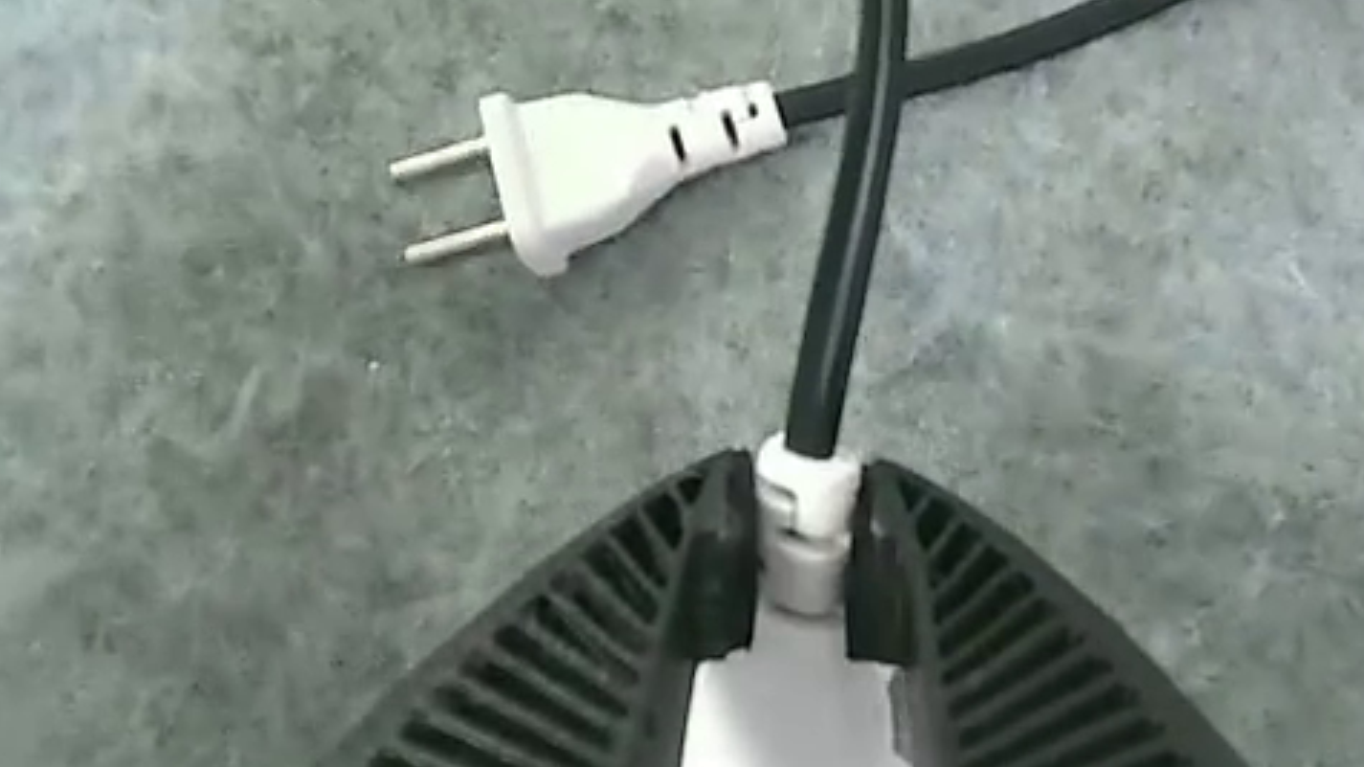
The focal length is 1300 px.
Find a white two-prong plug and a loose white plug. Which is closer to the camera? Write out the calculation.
White two-prong plug: pixel (782, 722), depth ≈ 13.5 cm
Loose white plug: pixel (595, 162), depth ≈ 18.7 cm
Depths: 13.5 < 18.7
Closer: white two-prong plug
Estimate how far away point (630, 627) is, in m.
0.103
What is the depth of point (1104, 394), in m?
0.187
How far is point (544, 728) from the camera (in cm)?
9.1
